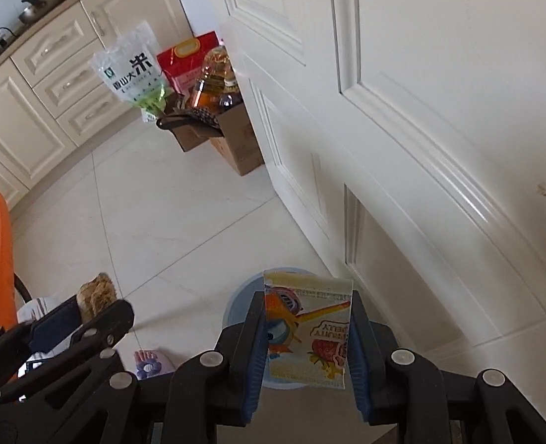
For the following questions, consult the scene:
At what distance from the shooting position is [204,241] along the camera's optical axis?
99.6 cm

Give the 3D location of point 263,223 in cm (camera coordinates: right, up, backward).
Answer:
(-3.0, -0.5, -98.3)

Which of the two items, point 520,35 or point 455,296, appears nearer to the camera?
point 520,35

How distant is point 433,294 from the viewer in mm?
300

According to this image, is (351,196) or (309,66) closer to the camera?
(309,66)

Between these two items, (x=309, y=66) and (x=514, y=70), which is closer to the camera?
(x=514, y=70)

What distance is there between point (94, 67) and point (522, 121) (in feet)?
4.916

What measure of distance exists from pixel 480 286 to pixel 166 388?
0.233 m

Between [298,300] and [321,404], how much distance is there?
2.435 ft

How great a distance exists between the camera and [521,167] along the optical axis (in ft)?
0.399

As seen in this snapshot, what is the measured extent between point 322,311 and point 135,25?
1.476 meters

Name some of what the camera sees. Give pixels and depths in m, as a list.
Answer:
- bin (238, 299): 0.596 m
- colourful flat snack wrapper (308, 332): 0.103 m

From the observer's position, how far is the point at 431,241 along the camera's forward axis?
24.7 cm

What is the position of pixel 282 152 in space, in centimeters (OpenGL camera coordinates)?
(1.9, 15.0, -64.3)

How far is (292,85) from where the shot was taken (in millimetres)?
360

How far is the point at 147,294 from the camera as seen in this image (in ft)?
3.096

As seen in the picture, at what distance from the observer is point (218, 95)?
35.44 inches

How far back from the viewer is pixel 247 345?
0.085m
